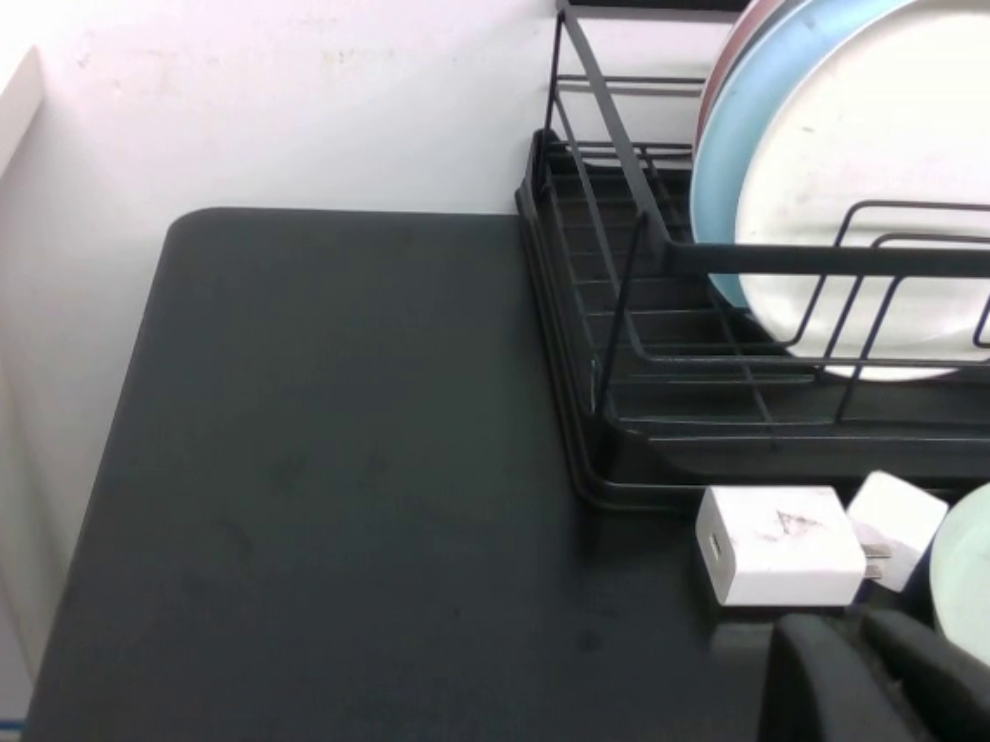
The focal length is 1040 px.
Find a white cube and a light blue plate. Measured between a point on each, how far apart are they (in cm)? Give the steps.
White cube: at (781, 546), depth ~ 42.4 cm
Light blue plate: at (788, 52), depth ~ 48.3 cm
Gap across the image ~ 22.1 cm
Depth gap = 48.3 - 42.4 = 5.9 cm
Distance = sqrt(gap across the image**2 + depth gap**2) = sqrt(22.1**2 + 5.9**2) = 22.9 cm
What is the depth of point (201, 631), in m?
0.408
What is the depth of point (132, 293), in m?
0.803
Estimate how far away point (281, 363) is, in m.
0.560
